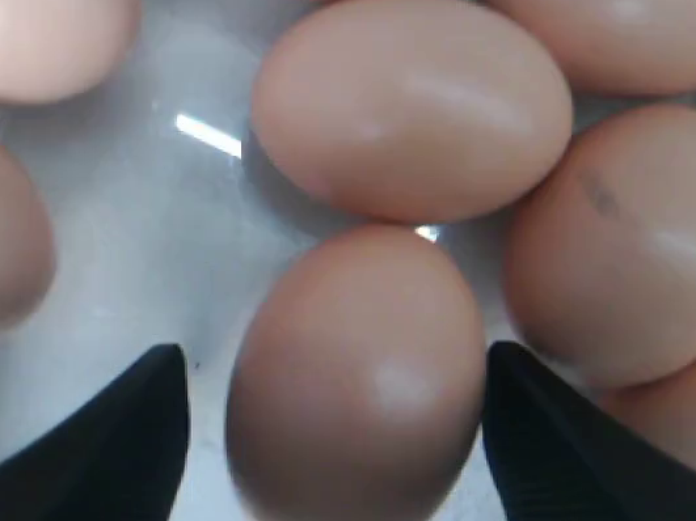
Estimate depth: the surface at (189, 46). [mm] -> 137 millimeters from the camera.
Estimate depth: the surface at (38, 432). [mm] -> 130 millimeters from the camera.
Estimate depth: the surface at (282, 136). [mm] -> 109 millimeters from the camera.
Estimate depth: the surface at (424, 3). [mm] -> 107 millimeters from the camera.
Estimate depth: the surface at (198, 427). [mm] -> 135 millimeters from the camera.
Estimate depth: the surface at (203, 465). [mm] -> 135 millimeters from the camera.
